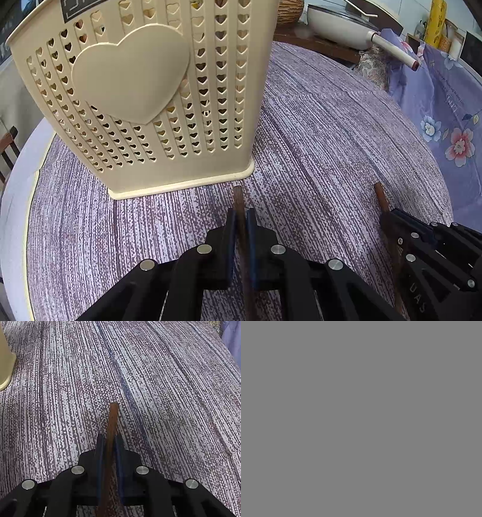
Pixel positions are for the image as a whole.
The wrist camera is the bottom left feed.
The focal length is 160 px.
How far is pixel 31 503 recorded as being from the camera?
56 millimetres

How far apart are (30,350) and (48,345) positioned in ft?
0.082

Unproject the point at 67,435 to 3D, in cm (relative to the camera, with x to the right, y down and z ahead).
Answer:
(-4.3, 1.4, 12.8)

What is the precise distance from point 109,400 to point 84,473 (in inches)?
3.23

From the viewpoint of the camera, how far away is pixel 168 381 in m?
0.162

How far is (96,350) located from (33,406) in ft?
0.309

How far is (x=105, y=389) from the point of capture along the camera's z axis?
0.494 ft

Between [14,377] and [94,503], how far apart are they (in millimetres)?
161

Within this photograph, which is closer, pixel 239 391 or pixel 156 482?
pixel 156 482

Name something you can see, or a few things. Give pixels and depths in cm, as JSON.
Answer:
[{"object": "brown chopstick", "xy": [112, 420], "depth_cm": 13.5}, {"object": "purple striped tablecloth", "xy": [135, 347], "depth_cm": 17.8}]

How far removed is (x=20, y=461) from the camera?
4.45 inches

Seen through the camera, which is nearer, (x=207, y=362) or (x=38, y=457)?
(x=38, y=457)

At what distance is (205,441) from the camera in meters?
0.134

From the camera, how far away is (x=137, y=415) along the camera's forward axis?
141 millimetres

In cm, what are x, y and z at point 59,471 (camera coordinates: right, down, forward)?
(-4.6, 4.2, 11.4)

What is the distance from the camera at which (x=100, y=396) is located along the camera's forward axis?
0.147 meters

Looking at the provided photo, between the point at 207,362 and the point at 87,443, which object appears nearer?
the point at 87,443

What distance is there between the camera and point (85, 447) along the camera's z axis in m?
0.125
